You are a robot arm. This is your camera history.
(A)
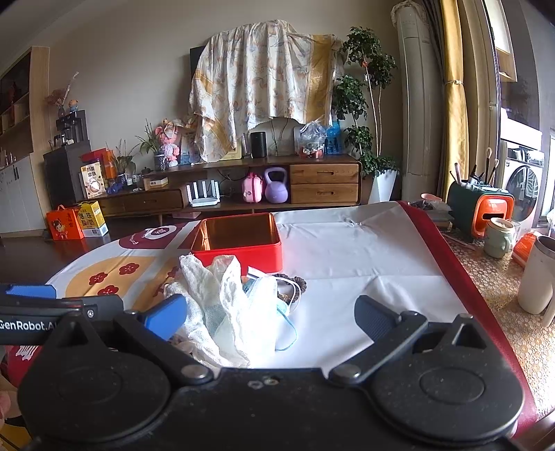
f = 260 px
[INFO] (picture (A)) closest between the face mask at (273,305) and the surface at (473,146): the face mask at (273,305)
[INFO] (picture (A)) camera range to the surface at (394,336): 2.8 inches
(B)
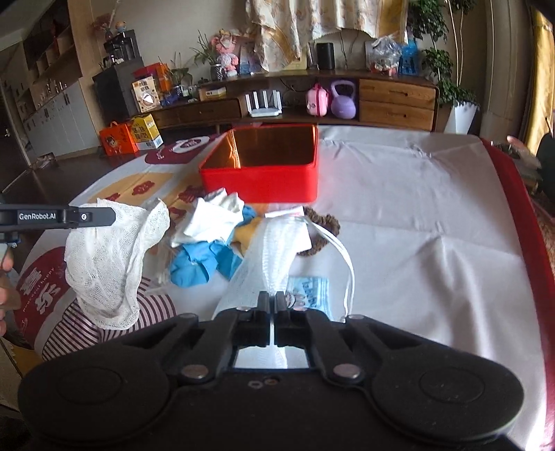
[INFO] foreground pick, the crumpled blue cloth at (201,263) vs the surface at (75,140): the crumpled blue cloth at (201,263)
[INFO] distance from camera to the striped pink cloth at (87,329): 9.8 inches
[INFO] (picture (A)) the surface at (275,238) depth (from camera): 22.3 inches
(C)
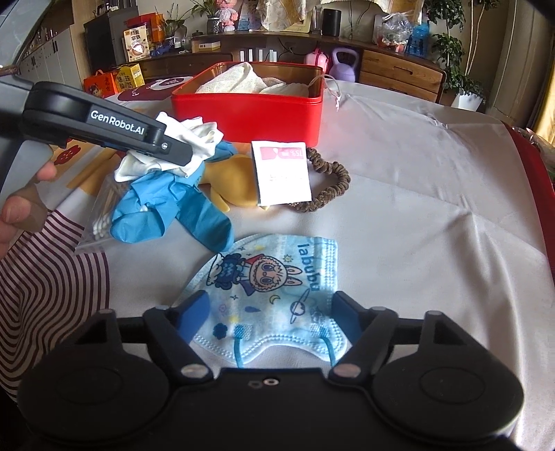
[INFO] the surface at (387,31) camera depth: 41.2 inches
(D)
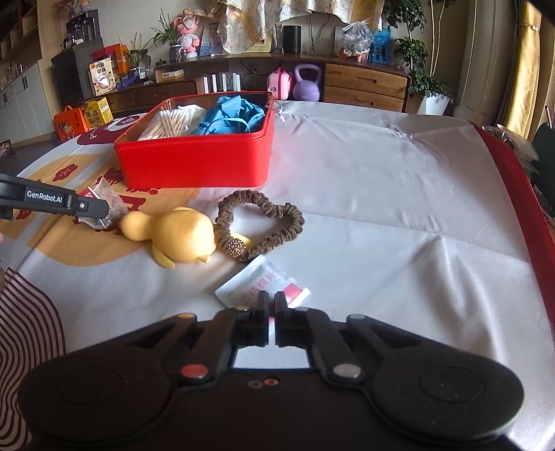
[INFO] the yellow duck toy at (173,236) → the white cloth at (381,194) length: 8.6 inches
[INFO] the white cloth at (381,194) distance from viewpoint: 10.5 inches
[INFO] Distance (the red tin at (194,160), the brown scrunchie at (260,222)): 3.9 inches
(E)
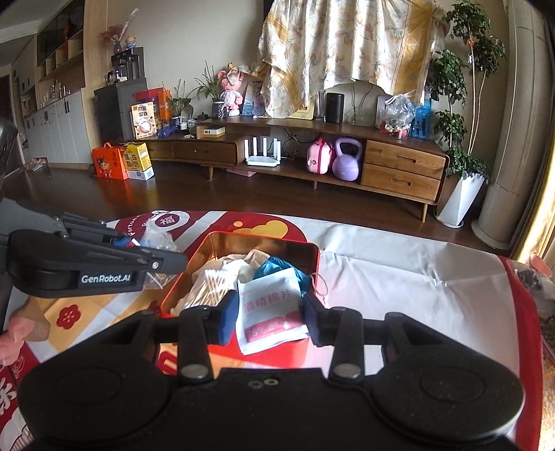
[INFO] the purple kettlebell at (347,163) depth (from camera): 57.5 inches
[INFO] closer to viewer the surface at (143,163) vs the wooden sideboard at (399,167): the wooden sideboard at (399,167)
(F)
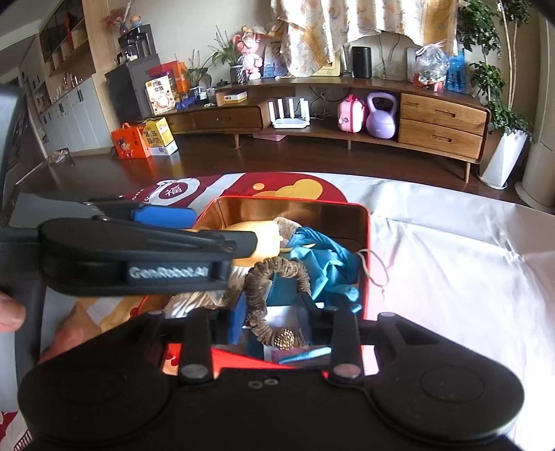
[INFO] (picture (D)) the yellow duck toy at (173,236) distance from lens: 7.1 inches
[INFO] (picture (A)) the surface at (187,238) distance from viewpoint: 27.0 inches
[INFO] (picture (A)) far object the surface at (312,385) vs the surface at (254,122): the surface at (254,122)
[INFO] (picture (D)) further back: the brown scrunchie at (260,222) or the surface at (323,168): the surface at (323,168)
